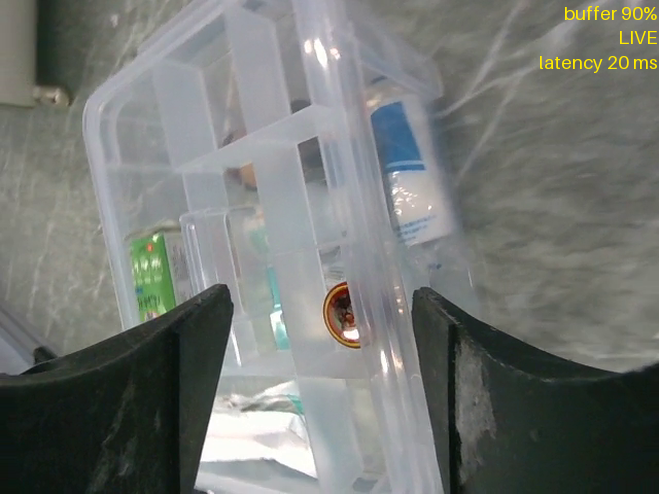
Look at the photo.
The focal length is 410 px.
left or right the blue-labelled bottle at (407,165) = right
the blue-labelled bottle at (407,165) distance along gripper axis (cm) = 6.8
